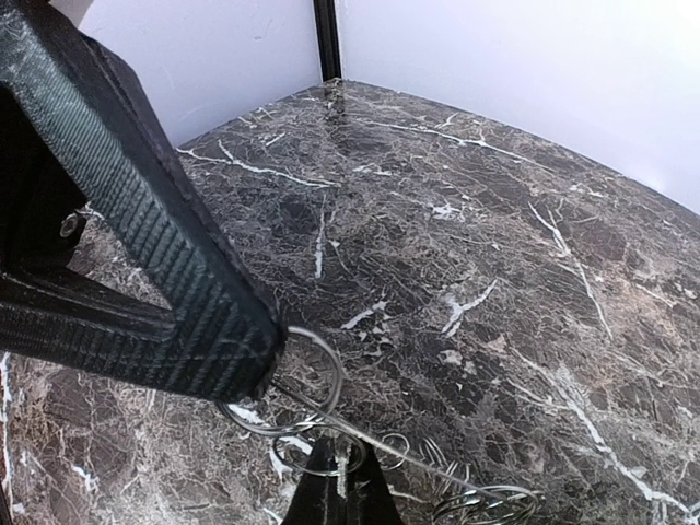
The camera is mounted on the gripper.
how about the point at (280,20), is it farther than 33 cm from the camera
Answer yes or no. yes
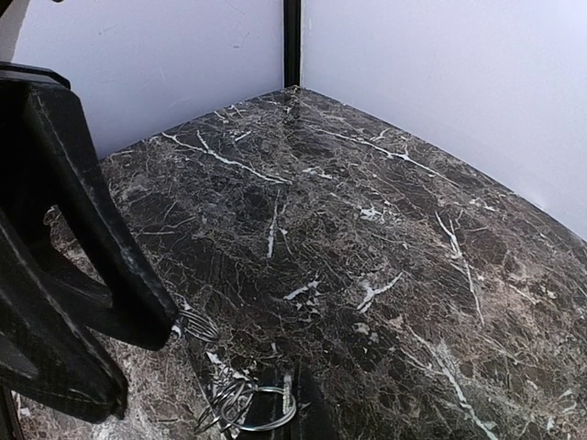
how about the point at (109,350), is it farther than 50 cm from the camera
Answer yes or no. no
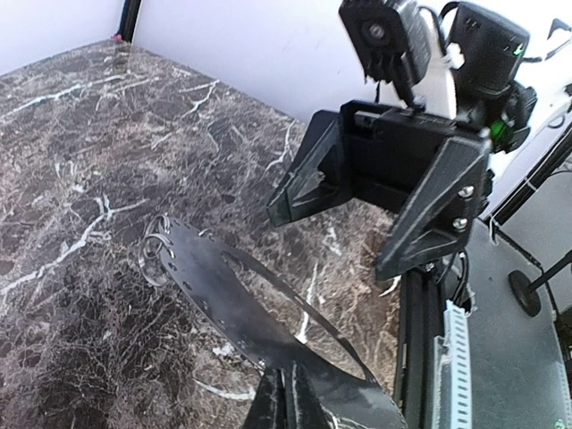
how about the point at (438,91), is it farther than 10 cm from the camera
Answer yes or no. yes
